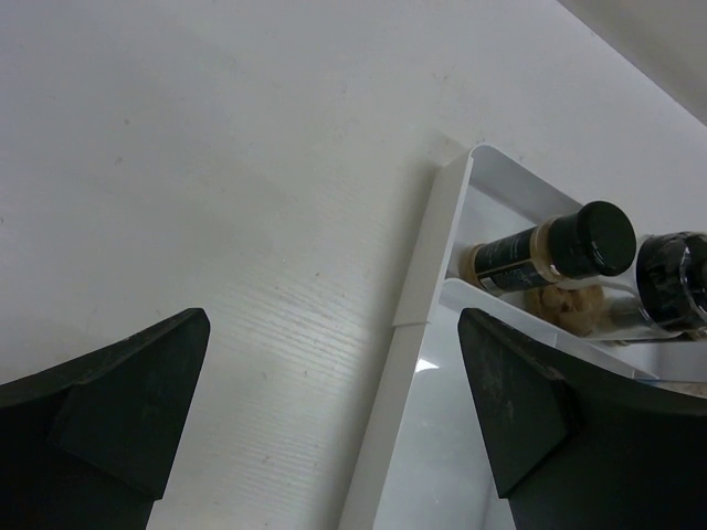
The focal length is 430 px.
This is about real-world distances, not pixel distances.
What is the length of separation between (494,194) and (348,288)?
147 mm

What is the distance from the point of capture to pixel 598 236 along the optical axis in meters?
0.22

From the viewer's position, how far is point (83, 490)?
0.08 m

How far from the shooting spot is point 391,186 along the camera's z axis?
12.02 inches

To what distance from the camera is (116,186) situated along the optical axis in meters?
0.23

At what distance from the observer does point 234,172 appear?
26.2 centimetres

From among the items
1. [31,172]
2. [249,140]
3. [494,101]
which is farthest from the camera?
[494,101]

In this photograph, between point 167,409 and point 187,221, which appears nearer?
point 167,409

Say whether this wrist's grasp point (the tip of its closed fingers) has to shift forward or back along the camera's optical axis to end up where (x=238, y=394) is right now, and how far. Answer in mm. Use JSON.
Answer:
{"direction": "forward", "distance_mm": 88}

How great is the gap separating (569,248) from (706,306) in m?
0.09

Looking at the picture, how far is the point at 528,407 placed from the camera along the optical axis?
0.09 metres

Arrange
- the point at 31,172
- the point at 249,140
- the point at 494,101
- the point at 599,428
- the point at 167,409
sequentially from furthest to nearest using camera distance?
the point at 494,101 → the point at 249,140 → the point at 31,172 → the point at 167,409 → the point at 599,428

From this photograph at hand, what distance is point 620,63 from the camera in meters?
0.45

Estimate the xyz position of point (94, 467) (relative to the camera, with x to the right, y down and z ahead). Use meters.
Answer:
(-0.050, 0.039, 0.085)

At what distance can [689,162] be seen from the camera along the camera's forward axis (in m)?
0.47

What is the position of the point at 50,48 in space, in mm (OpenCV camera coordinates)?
(-163, -123, 235)

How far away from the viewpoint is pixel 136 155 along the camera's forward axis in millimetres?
241

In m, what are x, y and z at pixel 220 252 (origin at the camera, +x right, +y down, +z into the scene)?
(-0.072, -0.011, 0.249)

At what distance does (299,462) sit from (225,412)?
0.05 meters

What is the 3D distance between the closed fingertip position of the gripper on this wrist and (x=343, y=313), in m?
0.12

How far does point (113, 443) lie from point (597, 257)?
0.22m

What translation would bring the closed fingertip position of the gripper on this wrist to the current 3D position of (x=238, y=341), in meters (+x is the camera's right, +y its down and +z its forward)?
(-0.056, 0.023, 0.094)

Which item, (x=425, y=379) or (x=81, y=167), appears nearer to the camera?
(x=81, y=167)

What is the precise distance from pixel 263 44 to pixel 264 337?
0.637ft

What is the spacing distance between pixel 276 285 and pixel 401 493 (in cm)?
14.9

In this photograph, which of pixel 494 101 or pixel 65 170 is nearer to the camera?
pixel 65 170

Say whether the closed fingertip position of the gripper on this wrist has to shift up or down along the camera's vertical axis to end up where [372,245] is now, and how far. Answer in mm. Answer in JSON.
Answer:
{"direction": "up", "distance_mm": 34}
